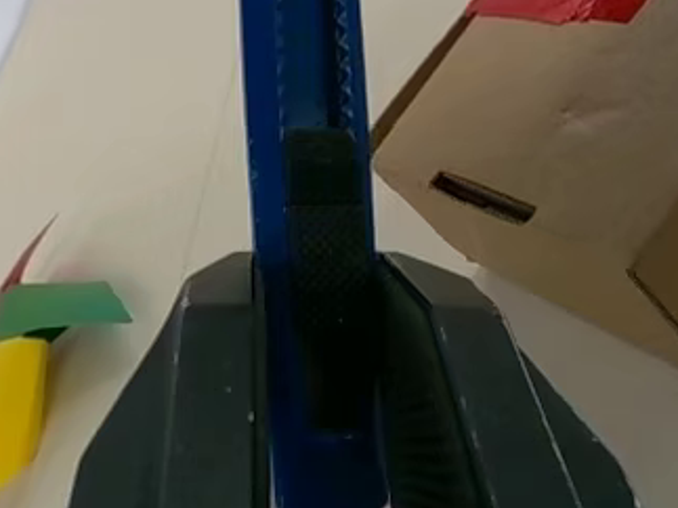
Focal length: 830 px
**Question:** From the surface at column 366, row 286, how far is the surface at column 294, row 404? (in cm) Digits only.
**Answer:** 1.5

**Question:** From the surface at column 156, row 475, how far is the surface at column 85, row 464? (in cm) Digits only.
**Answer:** 0.6

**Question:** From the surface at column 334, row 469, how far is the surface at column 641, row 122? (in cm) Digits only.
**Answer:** 10.2

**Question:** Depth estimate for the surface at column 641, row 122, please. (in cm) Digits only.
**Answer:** 15.9

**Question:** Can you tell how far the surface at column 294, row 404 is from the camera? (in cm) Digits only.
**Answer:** 8.9

